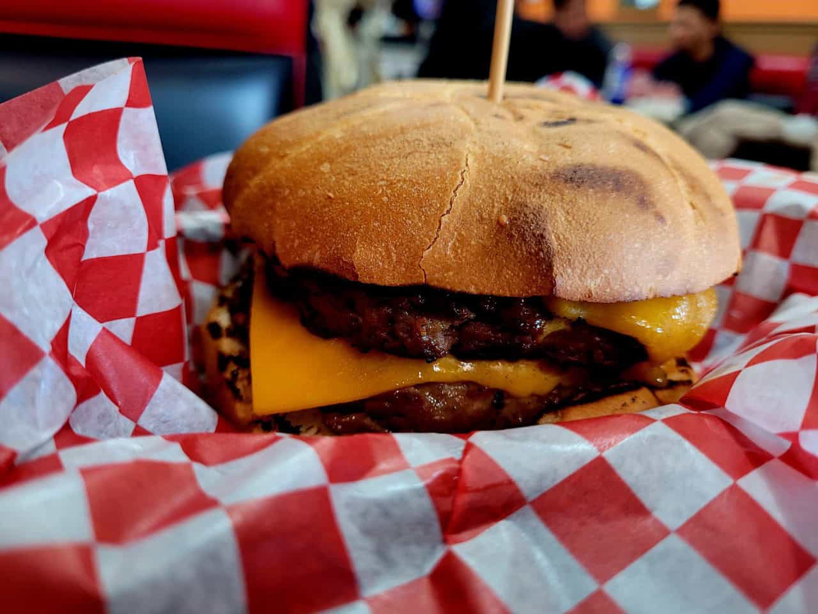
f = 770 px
Tell me how long the toasted bun top at 486,196 is, end to end. Measure in centimeters. Round it. Answer in JSON. Answer: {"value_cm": 11}
What's the overall length of the bottom bun at 406,401? Measure in centimeters. Round it. Answer in JSON. Answer: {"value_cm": 11}
